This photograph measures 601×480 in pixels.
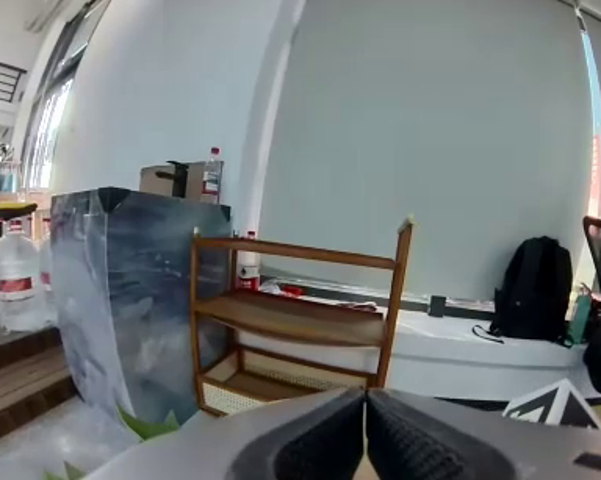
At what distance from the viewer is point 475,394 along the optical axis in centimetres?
71.9

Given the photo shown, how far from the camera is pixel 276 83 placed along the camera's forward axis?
3.897 feet

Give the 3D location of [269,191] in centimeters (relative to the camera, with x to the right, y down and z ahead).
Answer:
(-15.6, -24.4, 122.4)

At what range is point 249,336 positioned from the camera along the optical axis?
3.631ft

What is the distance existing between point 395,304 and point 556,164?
1.144m

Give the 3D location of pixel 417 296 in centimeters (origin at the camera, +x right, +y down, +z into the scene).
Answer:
(56.4, 27.3, 103.6)

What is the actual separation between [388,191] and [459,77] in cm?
72.3

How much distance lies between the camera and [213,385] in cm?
81.7

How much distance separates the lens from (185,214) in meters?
0.816

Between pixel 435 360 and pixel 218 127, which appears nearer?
pixel 435 360

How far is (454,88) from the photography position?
92.2 centimetres

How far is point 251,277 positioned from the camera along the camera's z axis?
1118mm

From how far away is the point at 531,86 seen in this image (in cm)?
77.1

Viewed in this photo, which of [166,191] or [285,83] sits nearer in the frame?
[166,191]

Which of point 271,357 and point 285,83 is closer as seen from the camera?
point 271,357

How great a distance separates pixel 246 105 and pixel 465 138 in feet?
3.358

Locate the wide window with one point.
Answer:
(443, 138)

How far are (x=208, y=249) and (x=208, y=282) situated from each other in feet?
0.429
